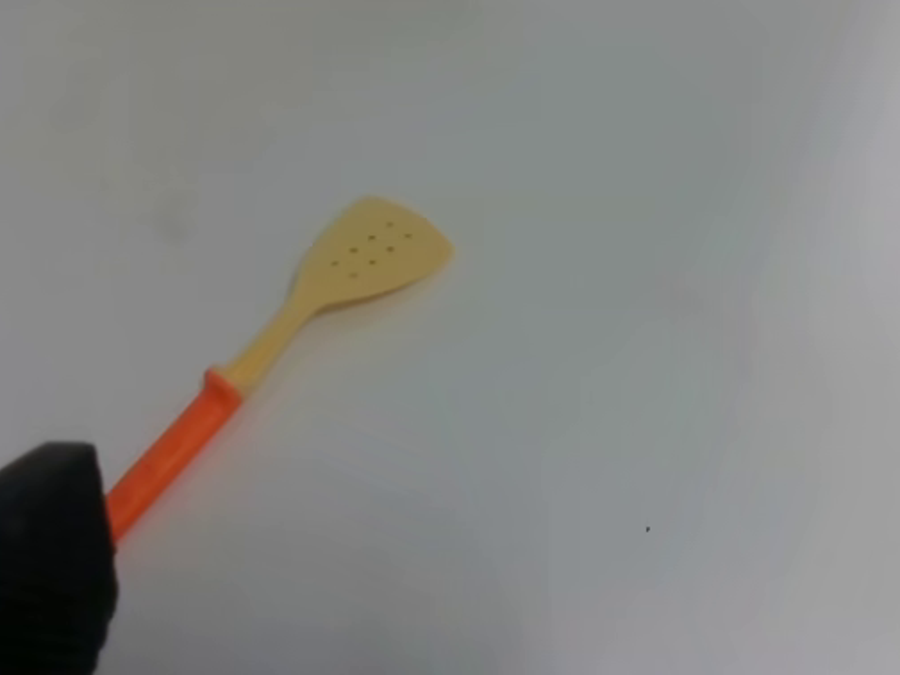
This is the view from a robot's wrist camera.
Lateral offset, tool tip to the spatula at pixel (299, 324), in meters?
left by 0.095 m

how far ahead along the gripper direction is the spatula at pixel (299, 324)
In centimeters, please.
27.4 cm

